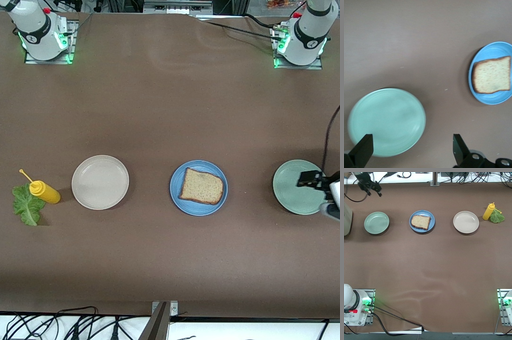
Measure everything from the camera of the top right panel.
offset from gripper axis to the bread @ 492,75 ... Right: 24 cm; up: 7 cm
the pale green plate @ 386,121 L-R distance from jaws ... Left: 9 cm
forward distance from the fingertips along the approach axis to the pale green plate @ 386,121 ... 22 cm
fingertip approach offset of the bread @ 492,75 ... 28 cm
